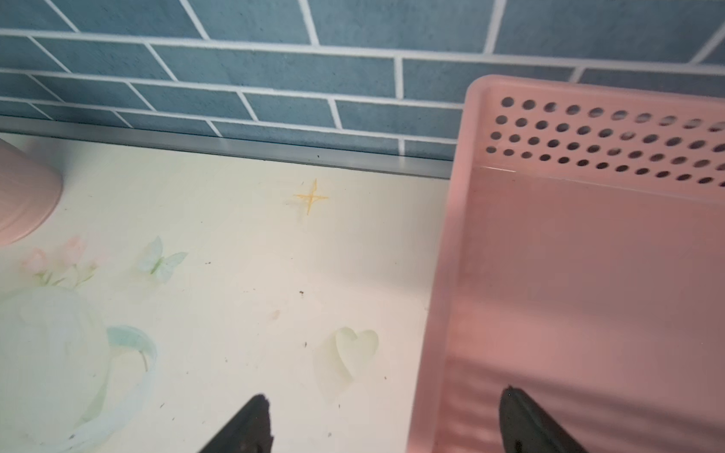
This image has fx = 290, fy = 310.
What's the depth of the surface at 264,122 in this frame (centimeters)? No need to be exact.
About 31 cm

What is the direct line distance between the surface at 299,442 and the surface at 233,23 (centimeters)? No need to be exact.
About 28 cm

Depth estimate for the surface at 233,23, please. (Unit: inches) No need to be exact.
About 9 in

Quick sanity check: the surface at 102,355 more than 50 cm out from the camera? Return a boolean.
False

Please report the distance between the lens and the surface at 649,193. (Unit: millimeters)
About 231 mm

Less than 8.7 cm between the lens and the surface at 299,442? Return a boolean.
False

